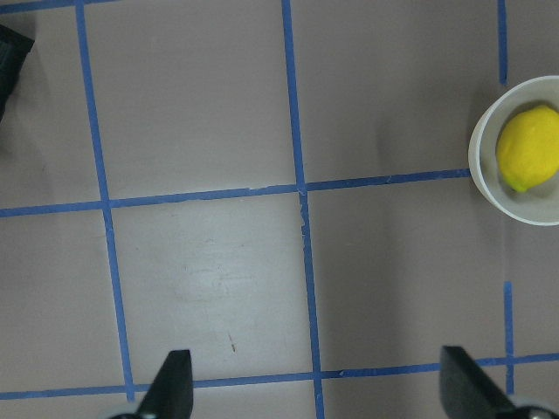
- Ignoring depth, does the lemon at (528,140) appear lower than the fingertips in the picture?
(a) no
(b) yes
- (a)
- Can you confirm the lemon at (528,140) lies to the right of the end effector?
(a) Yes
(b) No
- (a)
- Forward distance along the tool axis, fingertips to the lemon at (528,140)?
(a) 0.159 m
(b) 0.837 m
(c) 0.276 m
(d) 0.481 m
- (c)
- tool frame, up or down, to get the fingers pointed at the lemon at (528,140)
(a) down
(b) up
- (b)
